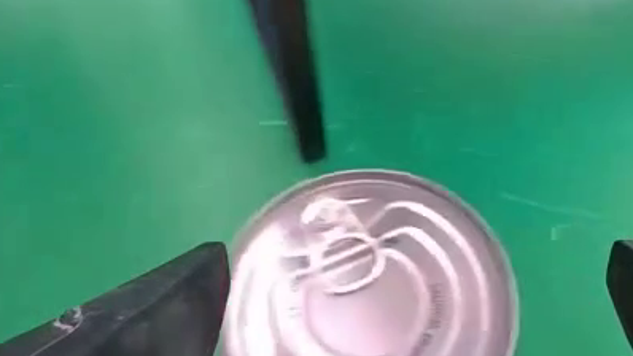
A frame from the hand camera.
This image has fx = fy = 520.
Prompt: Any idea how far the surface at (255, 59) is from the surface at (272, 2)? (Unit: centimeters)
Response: ~10.3cm

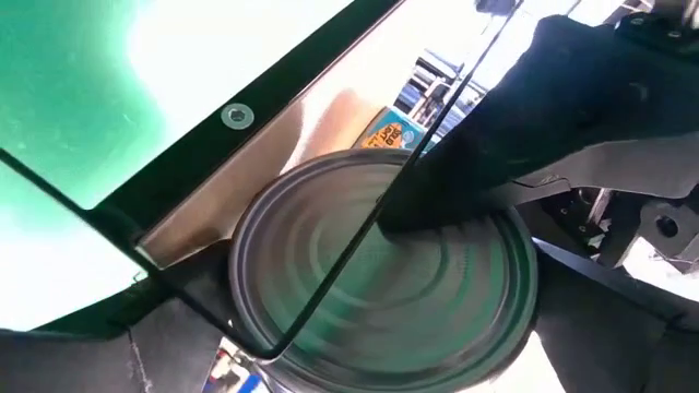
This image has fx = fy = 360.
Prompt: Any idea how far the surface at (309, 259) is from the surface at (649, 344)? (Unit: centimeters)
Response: ~7.2cm

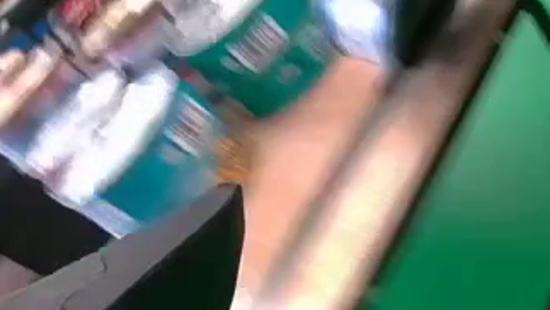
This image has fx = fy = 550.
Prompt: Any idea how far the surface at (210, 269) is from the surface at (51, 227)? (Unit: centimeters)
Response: ~285.7cm

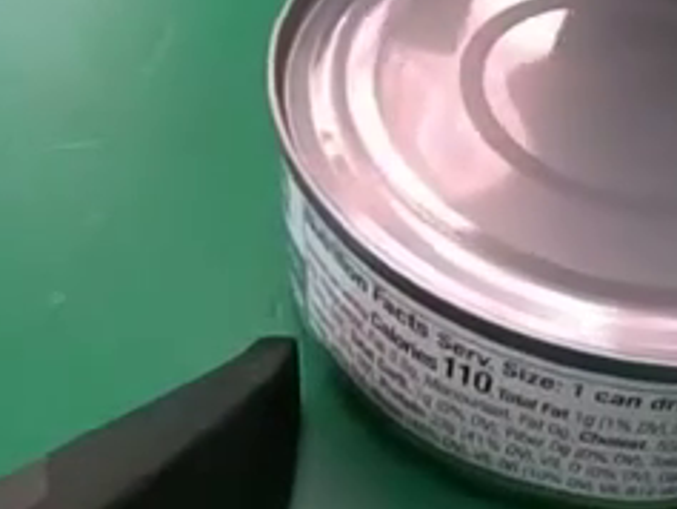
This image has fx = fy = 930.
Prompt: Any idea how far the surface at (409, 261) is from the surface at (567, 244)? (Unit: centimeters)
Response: ~1.6cm

